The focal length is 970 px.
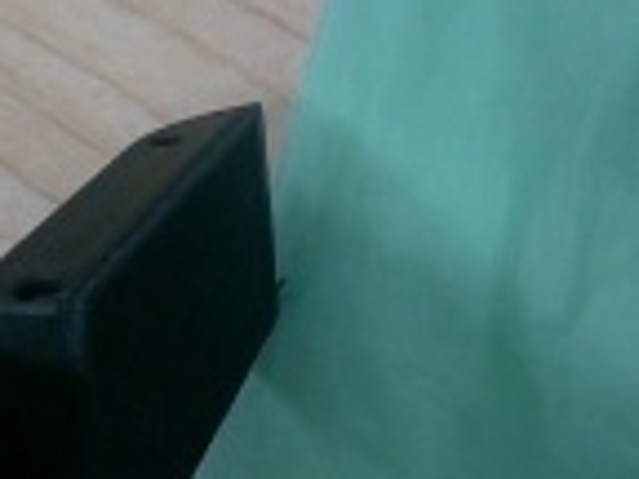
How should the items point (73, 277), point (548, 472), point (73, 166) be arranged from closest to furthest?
point (73, 277) → point (548, 472) → point (73, 166)

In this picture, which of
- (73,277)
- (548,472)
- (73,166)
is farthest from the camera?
(73,166)

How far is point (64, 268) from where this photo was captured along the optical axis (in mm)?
68

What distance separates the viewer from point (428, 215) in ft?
0.305

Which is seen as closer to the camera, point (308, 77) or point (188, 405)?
point (188, 405)

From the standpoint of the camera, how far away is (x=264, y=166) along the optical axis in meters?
0.092

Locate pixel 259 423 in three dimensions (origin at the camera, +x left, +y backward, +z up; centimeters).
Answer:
(0.5, -9.6, -1.7)

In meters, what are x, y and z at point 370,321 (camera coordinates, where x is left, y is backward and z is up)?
(-0.005, -0.094, -0.008)

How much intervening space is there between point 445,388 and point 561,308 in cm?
1.3

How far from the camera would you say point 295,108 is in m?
0.104

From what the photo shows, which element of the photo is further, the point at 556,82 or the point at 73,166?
the point at 73,166

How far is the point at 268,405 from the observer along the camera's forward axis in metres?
0.096

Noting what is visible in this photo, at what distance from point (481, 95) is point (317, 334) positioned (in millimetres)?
28

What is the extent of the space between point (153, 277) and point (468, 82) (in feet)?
0.122

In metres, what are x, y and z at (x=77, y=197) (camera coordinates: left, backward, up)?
(0.017, -0.078, 0.003)

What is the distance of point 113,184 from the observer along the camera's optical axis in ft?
0.259

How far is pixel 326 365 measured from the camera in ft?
0.310

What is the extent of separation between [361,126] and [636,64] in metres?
0.028

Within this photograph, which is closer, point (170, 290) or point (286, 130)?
point (170, 290)

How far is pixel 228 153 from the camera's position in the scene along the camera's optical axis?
84 mm

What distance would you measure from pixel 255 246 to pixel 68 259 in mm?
24

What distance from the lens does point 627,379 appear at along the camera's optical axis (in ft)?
0.284

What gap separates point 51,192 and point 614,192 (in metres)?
0.063
